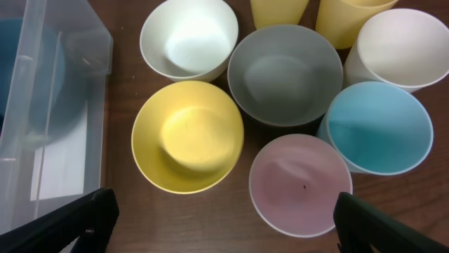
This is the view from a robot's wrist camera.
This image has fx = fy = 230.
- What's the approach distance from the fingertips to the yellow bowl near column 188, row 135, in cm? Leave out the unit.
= 17.6
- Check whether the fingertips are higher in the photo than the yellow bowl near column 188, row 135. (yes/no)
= No.
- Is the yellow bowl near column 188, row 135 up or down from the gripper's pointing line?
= down
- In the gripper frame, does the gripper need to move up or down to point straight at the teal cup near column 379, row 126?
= down
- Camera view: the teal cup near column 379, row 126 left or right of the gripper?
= right
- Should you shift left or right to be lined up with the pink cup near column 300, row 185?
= right
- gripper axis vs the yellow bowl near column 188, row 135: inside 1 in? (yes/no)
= No.
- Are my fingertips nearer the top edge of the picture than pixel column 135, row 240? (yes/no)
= Yes.
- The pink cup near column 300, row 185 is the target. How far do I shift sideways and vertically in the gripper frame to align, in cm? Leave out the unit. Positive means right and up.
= [8.4, -9.0]
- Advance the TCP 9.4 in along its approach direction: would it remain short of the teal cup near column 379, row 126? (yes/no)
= No.
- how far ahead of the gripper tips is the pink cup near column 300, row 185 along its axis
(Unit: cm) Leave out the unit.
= 12.6
